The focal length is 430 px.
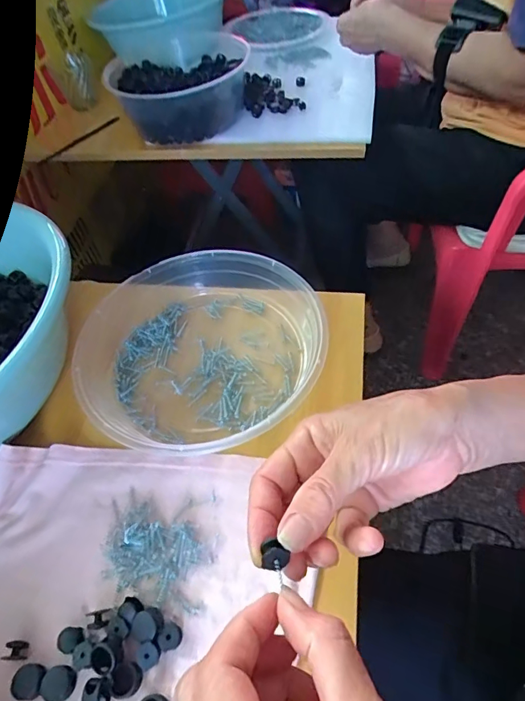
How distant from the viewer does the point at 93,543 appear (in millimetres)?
300

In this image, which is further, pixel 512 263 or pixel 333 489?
pixel 512 263

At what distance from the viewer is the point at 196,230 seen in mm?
1104

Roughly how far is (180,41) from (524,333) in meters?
0.936

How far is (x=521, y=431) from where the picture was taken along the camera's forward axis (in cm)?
24.9

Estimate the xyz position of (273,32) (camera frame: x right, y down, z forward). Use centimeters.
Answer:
(2.3, -65.2, 88.6)

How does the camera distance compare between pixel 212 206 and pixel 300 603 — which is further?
pixel 212 206

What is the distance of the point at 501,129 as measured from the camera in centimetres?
62.9

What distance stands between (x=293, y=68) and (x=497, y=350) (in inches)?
29.11

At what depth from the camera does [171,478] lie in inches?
12.61

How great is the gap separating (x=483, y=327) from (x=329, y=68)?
65.1cm

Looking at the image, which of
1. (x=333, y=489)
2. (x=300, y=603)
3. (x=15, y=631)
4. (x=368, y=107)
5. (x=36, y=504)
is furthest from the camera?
(x=368, y=107)

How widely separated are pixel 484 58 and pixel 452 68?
0.046 meters

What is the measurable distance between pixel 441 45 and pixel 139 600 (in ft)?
2.338

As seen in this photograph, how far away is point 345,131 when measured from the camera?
0.697m

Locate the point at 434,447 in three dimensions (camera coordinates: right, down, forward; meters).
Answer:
(0.091, 0.052, 0.230)

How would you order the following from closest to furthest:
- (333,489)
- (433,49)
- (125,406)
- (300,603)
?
(300,603) < (333,489) < (125,406) < (433,49)

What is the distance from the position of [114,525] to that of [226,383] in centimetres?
13.5

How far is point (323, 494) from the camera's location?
0.207 metres

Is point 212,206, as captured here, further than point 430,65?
Yes

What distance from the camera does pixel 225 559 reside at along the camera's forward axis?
0.286m

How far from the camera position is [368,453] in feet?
0.713

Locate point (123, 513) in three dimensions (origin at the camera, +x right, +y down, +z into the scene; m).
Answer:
(-0.099, 0.116, 0.308)
